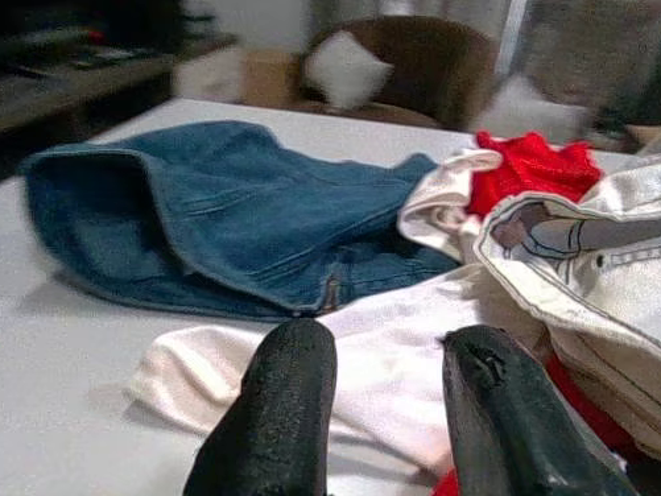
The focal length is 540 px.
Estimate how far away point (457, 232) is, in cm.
40.9
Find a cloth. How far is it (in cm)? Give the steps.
Position in the image: (205, 219)
Edge pixels: (48, 247), (403, 199)
Size in pixels = √((403 − 48)² + (247 − 199)²) = 358 px
Physical size ≈ 26.7 cm
Depth = focal length × physical size ÷ size in pixels = 540 × 26.7 ÷ 358 = 40.3 cm
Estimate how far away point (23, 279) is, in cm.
39.1
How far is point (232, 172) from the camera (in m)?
0.505
